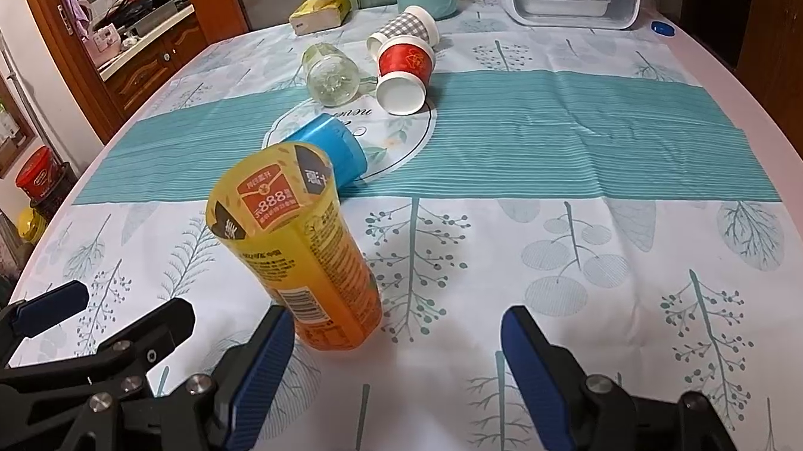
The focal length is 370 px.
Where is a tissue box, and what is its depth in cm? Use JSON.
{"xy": [321, 12], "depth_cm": 62.5}
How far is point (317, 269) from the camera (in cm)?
16.2
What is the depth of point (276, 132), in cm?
41.6
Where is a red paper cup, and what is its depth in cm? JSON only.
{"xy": [401, 85], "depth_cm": 36.3}
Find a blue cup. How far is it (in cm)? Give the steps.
Position in the image: (328, 133)
Edges: (304, 125), (362, 174)
Size in pixels = √((362 − 304)² + (174 − 125)²) = 76 px
Physical size ≈ 6.5 cm
Distance from the camera = focal length × physical size / size in pixels = 370 × 6.5 / 76 = 31.6 cm
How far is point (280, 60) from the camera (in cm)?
58.2
